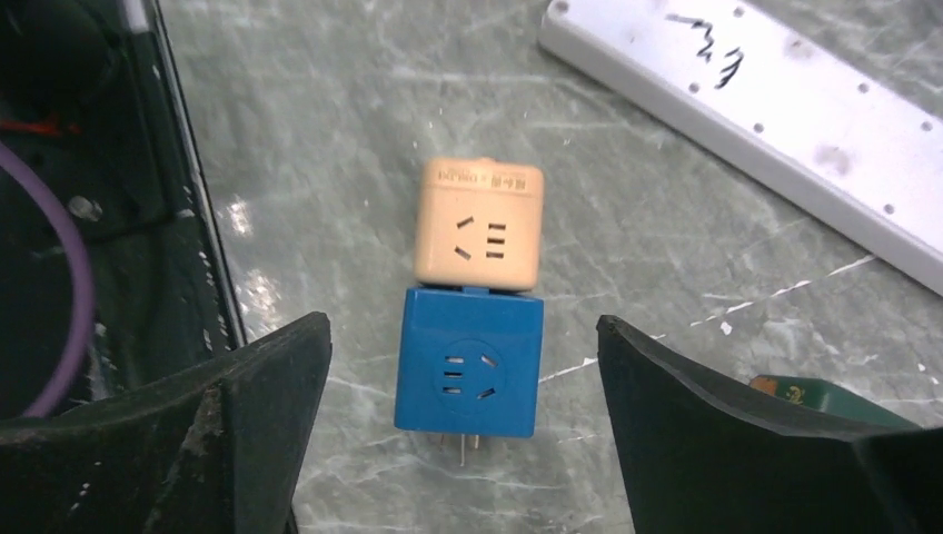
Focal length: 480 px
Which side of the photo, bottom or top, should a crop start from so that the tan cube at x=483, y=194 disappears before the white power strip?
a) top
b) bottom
b) bottom
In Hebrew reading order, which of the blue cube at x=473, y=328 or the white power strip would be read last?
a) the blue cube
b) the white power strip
a) the blue cube
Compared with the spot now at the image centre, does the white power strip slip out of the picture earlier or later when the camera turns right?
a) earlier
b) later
b) later
